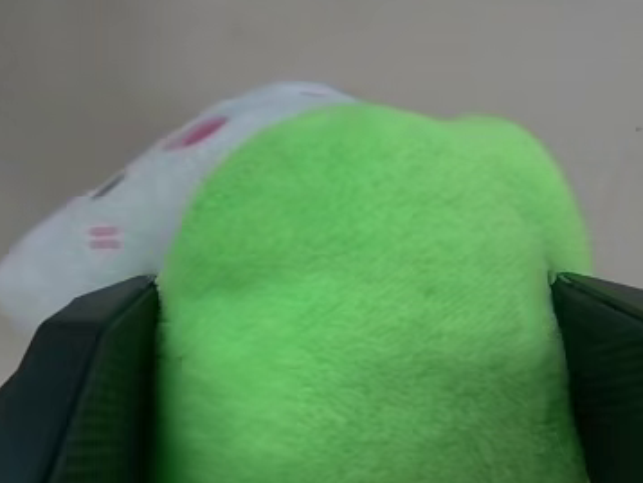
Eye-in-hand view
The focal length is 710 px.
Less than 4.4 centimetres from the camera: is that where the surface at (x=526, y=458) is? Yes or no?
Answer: no
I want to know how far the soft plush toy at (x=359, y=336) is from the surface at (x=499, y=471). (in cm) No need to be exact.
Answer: 2 centimetres
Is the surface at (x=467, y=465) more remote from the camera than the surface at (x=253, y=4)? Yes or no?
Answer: no
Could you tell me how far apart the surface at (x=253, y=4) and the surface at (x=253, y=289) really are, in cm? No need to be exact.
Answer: 12 centimetres
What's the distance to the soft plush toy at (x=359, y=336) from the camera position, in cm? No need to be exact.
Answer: 8 centimetres
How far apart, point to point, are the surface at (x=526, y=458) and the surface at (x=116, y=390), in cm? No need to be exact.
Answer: 5 centimetres
